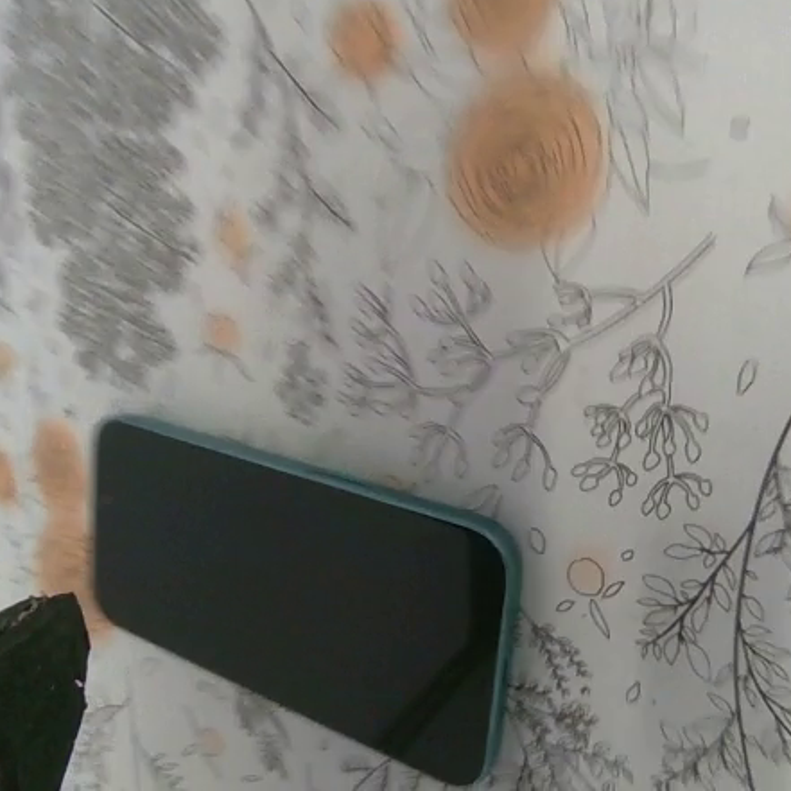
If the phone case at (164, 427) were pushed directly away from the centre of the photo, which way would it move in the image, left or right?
left
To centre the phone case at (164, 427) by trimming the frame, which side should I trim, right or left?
right
